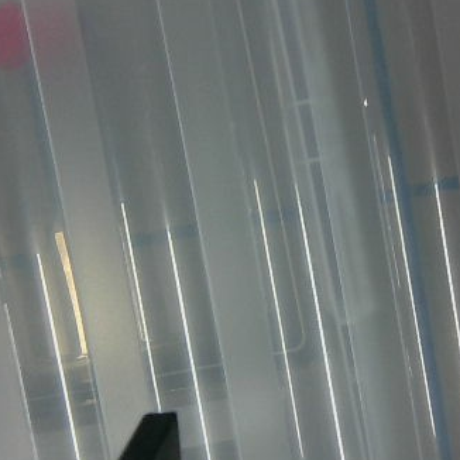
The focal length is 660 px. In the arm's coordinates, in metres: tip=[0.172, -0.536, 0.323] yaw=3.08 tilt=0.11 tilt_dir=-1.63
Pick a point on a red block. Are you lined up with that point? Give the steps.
Red block: at (2, 31)
Where the gripper would land: (344, 262)
Error right in the picture ≈ -0.242 m
Error up in the picture ≈ 0.174 m
Picture right, in the arm's axes = (cos(yaw), sin(yaw)) = (cos(3.08), sin(3.08)) = (-0.998, 0.062)
Picture up, in the arm's axes = (-sin(yaw), cos(yaw)) = (-0.062, -0.998)
Move = error right × picture right + error up × picture up = -0.242 × (-0.998, 0.062) + 0.174 × (-0.062, -0.998) = (0.231, -0.189) m
Goal = tip + move = (0.172, -0.536) + (0.231, -0.189) = (0.403, -0.725) m
Length of the move = √(0.231² + (-0.189)²) = 0.298 m
Lined up (within 0.02 m)? 0.298 ≥ 0.02, so no
